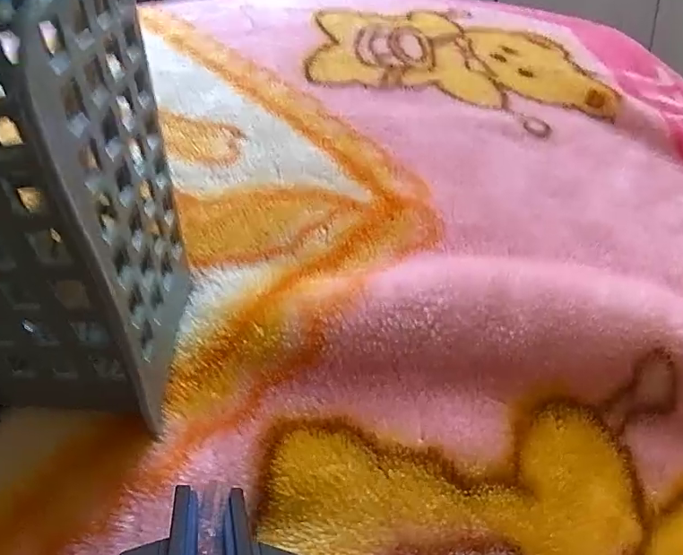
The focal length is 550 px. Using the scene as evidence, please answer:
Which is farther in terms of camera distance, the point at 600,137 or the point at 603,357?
the point at 600,137

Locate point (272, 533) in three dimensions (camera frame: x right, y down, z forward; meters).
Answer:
(-0.016, 0.065, 0.129)

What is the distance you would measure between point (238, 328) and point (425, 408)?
64 millimetres

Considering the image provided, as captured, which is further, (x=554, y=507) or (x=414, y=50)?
(x=414, y=50)

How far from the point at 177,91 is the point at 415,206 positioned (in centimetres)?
17.1

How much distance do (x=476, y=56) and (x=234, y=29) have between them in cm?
18.0

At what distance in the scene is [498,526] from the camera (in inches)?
5.21

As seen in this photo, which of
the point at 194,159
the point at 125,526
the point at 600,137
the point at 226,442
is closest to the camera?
the point at 125,526

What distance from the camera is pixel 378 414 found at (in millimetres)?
156

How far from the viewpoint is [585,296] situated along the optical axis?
0.576 ft

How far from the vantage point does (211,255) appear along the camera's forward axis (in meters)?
0.202

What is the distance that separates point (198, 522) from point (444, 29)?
0.402 m

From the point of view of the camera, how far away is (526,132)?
0.279 m

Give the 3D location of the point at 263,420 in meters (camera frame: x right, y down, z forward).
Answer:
(-0.022, 0.041, 0.152)

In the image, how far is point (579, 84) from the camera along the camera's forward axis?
0.336m

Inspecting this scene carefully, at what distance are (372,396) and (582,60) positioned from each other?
35.2 cm

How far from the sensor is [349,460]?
0.145m

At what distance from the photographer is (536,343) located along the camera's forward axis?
0.168 metres

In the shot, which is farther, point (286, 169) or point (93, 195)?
point (286, 169)

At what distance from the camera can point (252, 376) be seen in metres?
0.163

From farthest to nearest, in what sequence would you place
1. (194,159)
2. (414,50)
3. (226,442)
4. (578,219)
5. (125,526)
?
(414,50)
(194,159)
(578,219)
(226,442)
(125,526)

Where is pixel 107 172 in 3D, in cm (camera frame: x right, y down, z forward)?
(-5.0, -2.5, 11.2)

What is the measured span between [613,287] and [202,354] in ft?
0.473
